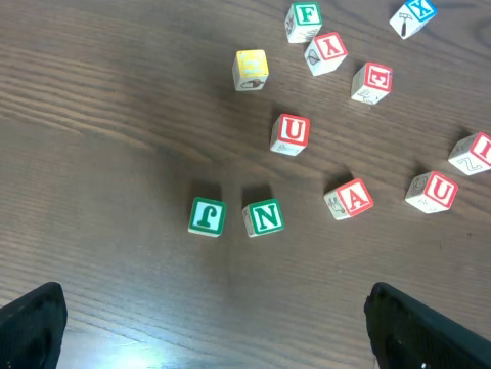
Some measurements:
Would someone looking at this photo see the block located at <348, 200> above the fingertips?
yes
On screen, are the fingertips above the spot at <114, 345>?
yes
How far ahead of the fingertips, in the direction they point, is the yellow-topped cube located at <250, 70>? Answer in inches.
11.5 inches
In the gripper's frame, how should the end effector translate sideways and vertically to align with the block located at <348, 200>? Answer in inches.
5.2 inches right, then 3.2 inches down
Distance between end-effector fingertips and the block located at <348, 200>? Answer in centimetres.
26.2 centimetres
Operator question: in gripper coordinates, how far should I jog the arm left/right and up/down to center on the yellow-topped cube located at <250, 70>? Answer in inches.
1.6 inches right, then 1.1 inches up
